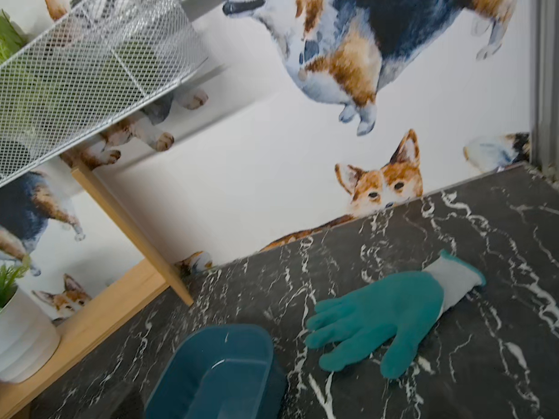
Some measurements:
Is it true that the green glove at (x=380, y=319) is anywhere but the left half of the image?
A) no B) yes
B)
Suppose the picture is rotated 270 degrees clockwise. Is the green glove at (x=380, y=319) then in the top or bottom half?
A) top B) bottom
A)
